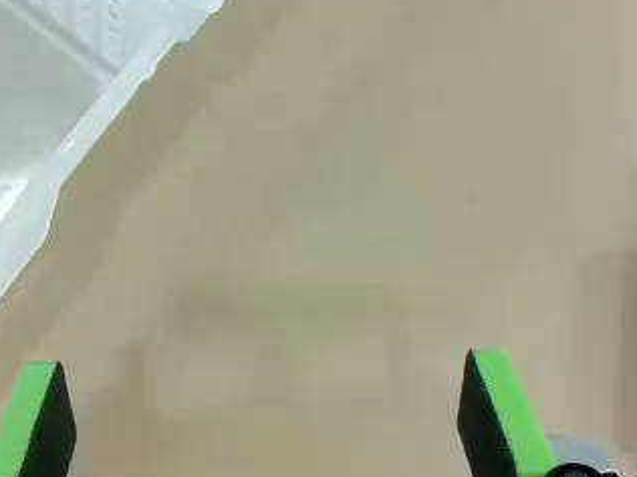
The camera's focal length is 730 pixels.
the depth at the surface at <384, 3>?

Its depth is about 11.1 in.

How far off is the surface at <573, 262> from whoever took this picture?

Maybe 11.7 in.

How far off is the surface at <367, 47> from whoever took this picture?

It's about 11.0 in away.

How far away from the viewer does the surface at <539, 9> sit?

I'd estimate 11.8 in.

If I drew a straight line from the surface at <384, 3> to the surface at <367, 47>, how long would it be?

About 0.8 in, straight-line.

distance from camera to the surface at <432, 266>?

Somewhere near 11.1 in.

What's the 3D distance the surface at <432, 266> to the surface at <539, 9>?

Around 4.8 in, point to point.

